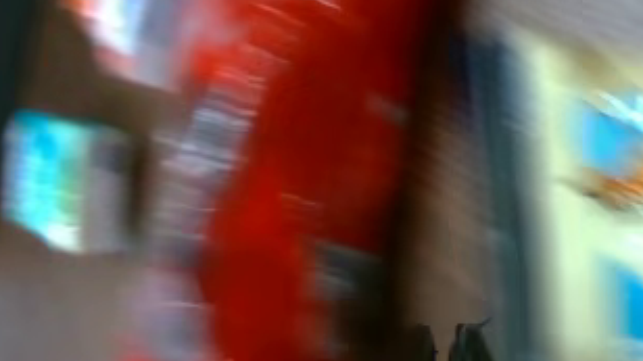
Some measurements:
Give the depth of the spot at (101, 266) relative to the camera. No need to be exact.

33 centimeters

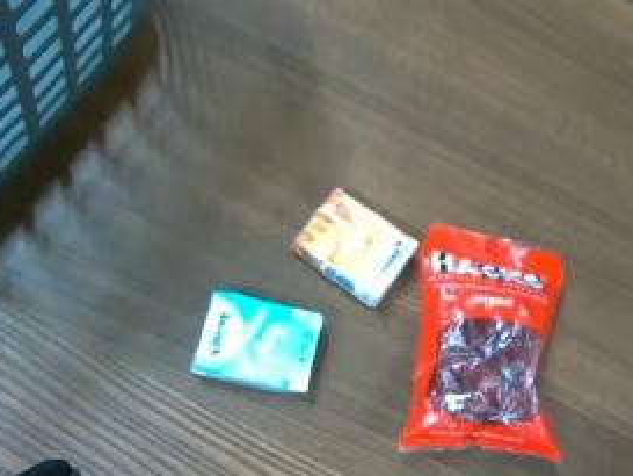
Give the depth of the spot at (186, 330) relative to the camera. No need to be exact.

52 centimeters

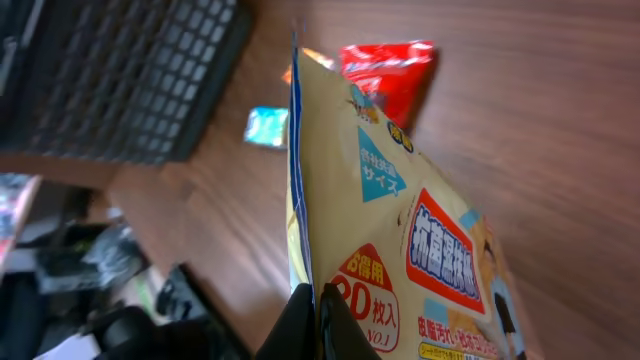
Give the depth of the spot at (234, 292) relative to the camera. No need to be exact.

48 centimeters

